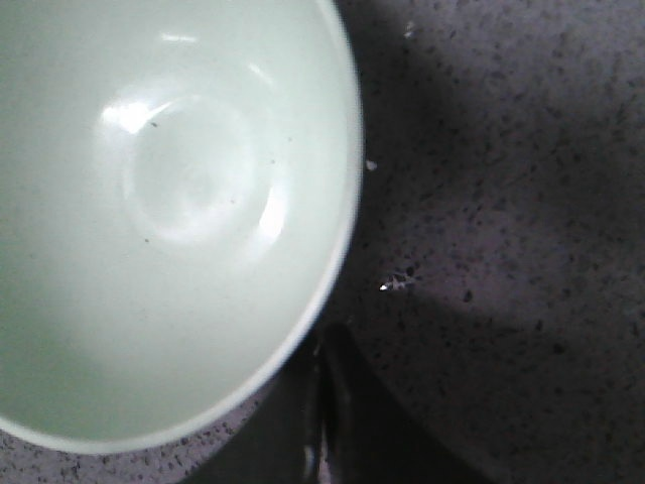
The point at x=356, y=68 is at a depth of 15.2 centimeters.
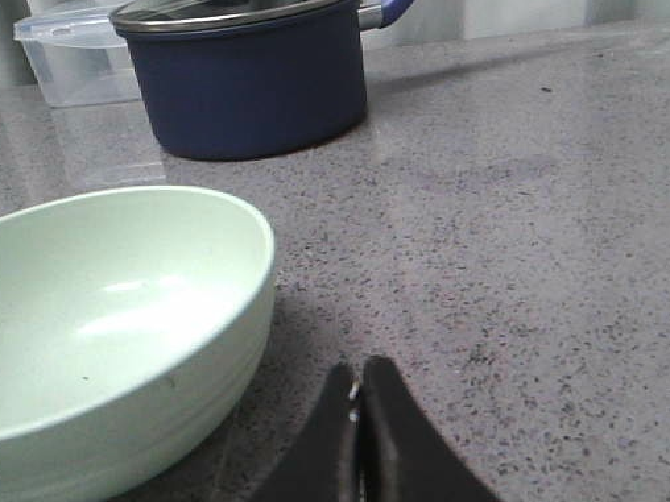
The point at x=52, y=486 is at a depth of 16.0 centimeters.
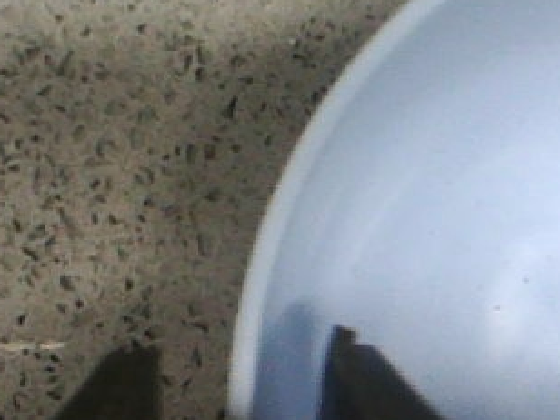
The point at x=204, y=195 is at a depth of 15.6 centimeters.
